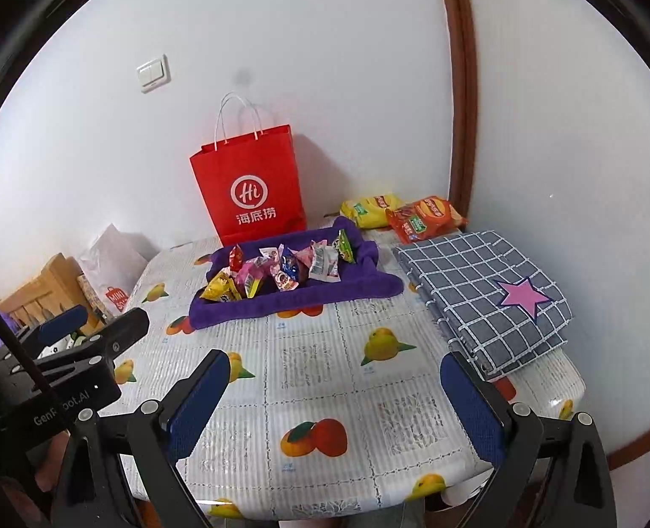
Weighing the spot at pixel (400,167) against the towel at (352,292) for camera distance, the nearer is the towel at (352,292).
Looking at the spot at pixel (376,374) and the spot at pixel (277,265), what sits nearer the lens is the spot at pixel (376,374).
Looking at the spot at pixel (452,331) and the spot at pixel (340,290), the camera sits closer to the spot at pixel (452,331).
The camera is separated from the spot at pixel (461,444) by twenty-three centimetres.
